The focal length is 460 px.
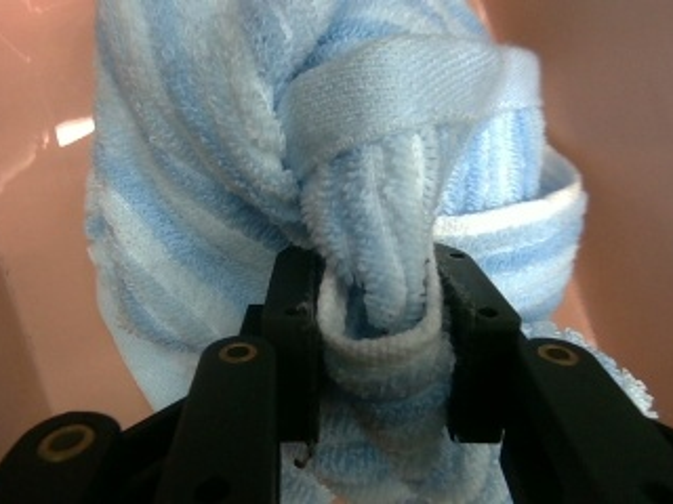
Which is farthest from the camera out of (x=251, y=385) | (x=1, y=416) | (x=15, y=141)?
(x=15, y=141)

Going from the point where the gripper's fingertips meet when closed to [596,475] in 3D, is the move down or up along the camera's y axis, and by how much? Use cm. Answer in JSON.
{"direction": "down", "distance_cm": 1.7}

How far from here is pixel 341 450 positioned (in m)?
0.087

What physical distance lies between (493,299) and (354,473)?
4.3cm

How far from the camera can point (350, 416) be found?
0.086 m

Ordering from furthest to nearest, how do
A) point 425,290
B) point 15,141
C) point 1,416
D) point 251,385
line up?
point 15,141, point 1,416, point 425,290, point 251,385

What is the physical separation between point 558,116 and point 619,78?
23 millimetres

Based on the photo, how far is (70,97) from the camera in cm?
13.8

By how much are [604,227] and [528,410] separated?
107 millimetres

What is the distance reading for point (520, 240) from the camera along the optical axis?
109 millimetres

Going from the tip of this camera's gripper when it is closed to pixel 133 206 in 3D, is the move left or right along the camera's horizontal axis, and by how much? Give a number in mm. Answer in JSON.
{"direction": "left", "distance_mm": 55}

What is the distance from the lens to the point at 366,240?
83mm

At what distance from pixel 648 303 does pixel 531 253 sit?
6.0 centimetres

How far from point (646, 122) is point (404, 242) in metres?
0.089

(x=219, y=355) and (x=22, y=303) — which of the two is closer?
(x=219, y=355)

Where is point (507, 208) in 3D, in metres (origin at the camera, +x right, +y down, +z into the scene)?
(0.040, -0.010, 0.106)

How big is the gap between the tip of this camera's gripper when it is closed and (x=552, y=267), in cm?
4.7

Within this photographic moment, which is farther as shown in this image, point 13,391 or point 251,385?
point 13,391

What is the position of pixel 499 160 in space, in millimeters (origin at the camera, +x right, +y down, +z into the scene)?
(38, -21, 106)

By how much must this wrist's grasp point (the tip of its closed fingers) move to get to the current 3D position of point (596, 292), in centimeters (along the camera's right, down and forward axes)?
(8.2, 0.7, 4.5)

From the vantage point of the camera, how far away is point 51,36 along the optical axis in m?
0.138

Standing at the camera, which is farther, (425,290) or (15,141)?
(15,141)

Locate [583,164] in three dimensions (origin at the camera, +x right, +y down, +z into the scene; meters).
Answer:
(0.078, -0.028, 0.144)

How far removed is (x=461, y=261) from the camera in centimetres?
9.2

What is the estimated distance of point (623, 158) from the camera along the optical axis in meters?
0.133

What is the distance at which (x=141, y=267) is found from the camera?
4.11 inches

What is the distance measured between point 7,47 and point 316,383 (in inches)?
5.53
